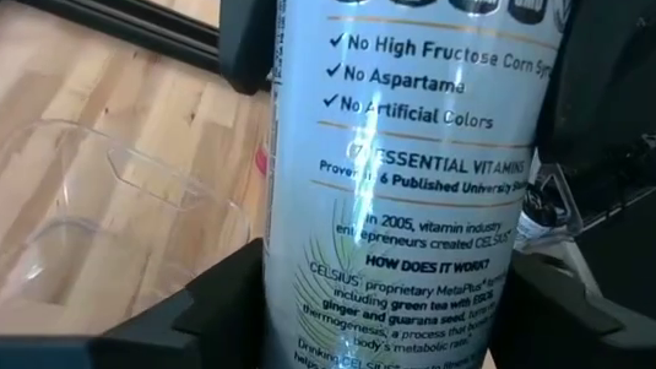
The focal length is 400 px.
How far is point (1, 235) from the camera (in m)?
0.31
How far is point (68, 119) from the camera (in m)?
0.39
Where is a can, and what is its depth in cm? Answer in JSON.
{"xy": [416, 57], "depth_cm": 5.9}
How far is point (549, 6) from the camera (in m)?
0.06
